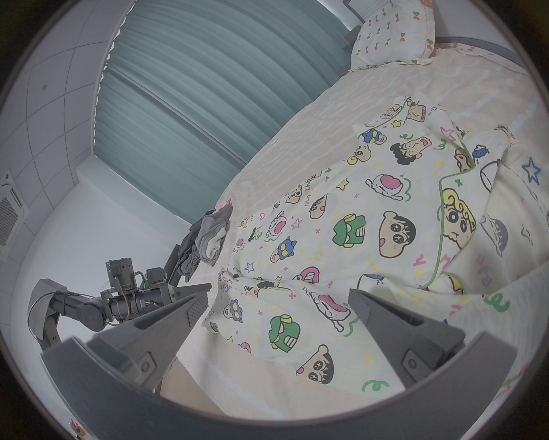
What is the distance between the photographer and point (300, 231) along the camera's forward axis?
250 millimetres

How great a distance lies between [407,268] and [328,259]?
0.10 metres

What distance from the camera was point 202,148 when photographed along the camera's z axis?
148.7 cm

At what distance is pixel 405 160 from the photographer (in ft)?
0.49

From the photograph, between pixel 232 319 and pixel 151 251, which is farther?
pixel 151 251

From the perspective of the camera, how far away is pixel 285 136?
32.17 inches

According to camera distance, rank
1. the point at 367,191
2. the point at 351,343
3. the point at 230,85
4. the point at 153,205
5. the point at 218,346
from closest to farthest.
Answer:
the point at 351,343 → the point at 367,191 → the point at 218,346 → the point at 230,85 → the point at 153,205

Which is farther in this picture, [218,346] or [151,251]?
[151,251]

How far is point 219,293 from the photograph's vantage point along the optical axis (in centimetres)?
28.2

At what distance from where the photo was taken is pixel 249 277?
283mm

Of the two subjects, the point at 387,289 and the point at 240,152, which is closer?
the point at 387,289

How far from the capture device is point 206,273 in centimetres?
52.7

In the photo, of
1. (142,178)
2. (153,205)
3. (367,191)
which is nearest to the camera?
(367,191)

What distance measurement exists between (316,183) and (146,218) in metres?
2.74

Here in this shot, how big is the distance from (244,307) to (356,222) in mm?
213

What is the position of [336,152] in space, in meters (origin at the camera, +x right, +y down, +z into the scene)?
(0.137, -0.149, 0.295)

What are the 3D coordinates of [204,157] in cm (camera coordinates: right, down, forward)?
(-82.6, -74.3, 156.6)

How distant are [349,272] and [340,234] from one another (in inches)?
2.16

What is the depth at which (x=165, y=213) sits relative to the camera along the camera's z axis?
219.6 cm

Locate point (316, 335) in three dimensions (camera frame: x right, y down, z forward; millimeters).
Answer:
(44, 118, 126)

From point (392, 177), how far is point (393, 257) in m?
0.11

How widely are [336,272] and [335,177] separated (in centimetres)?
16.1

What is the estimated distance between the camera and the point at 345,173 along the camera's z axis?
0.23 metres
